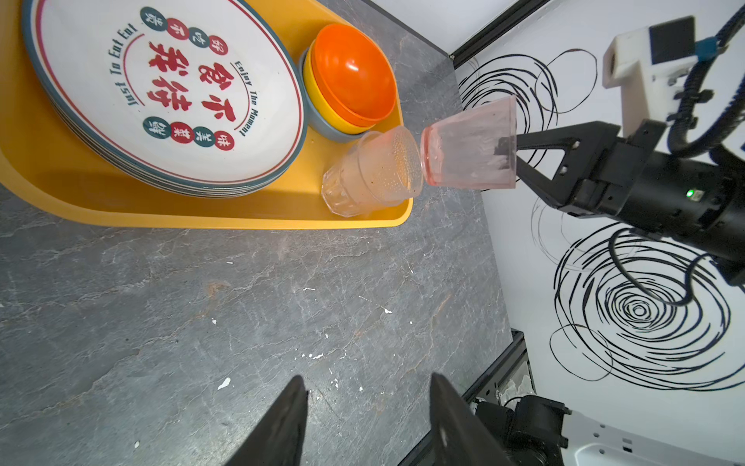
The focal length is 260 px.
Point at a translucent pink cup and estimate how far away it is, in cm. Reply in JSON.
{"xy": [469, 144], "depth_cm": 23.3}
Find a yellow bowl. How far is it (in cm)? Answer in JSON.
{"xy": [335, 120], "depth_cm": 30.8}
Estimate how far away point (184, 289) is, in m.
0.234
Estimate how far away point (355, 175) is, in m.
0.281
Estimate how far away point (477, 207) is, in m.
0.649
